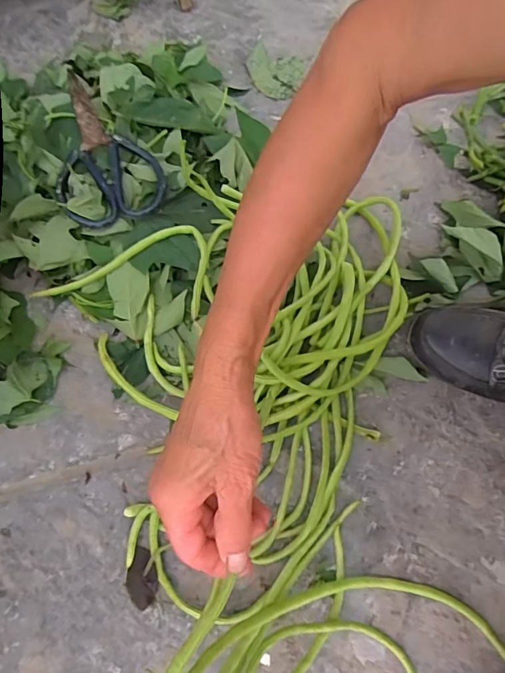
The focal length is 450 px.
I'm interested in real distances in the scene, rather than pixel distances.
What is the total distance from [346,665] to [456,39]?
0.456 metres

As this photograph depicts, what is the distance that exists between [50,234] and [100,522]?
284 millimetres

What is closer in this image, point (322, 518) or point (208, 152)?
point (322, 518)

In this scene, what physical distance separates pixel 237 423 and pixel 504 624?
0.342m

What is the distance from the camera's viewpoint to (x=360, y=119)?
9.35 inches

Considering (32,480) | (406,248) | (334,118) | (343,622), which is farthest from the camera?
(406,248)

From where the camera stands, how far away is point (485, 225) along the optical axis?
0.459 m

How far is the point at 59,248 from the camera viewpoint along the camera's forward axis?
44.9cm

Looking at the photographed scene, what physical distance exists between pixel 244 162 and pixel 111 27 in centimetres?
28.9

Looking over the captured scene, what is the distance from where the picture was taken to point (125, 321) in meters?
0.451

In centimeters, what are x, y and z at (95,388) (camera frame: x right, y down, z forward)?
(-15.9, 5.3, 45.5)

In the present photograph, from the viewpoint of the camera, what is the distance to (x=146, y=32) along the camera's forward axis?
1.863 ft

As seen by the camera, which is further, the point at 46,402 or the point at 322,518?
the point at 46,402

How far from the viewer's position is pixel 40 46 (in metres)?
0.563

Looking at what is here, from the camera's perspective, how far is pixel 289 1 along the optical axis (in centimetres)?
57.8

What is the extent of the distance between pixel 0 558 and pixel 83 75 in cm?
52.3

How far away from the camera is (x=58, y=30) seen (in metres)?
0.574

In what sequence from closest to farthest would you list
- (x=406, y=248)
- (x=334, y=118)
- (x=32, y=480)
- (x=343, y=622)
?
(x=334, y=118)
(x=343, y=622)
(x=32, y=480)
(x=406, y=248)

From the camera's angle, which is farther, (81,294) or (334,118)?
(81,294)

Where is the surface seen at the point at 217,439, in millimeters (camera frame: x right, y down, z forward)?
(-19, 55, 239)

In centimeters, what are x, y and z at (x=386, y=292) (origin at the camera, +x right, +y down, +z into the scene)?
(14.2, -4.6, 47.5)

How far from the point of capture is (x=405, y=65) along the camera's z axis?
0.213 metres

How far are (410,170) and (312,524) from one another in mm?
397
